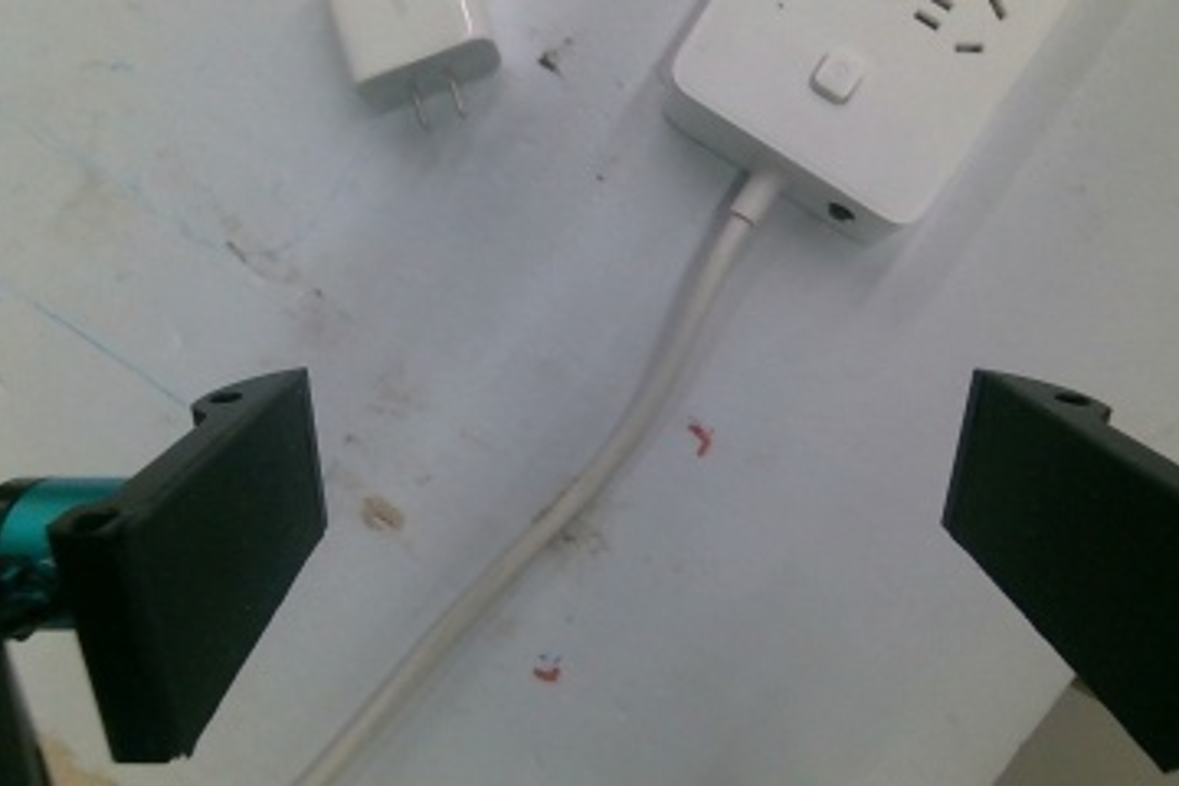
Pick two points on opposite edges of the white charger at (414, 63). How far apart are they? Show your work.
True size ≈ 4.8 cm
Opposite edges: (348, 63), (499, 63)
Apparent size = 499 − 348 = 151 px
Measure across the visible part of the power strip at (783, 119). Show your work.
True size ≈ 9.0 cm
Opposite edges: (673, 119), (987, 119)
Apparent size = 987 − 673 = 314 px
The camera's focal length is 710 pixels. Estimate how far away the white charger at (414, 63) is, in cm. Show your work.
Distance = focal length × true size / apparent size = 710 × 4.8 / 151 = 22.6 cm
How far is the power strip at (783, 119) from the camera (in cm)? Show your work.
Distance = focal length × true size / apparent size = 710 × 9.0 / 314 = 20.4 cm
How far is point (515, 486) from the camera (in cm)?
24.4
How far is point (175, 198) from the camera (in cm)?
25.0
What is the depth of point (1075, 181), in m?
0.23
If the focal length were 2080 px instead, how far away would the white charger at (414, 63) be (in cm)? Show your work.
Distance = focal length × true size / apparent size = 2080 × 4.8 / 151 = 66.1 cm
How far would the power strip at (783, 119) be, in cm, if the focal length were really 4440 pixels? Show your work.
Distance = focal length × true size / apparent size = 4440 × 9.0 / 314 = 127.3 cm
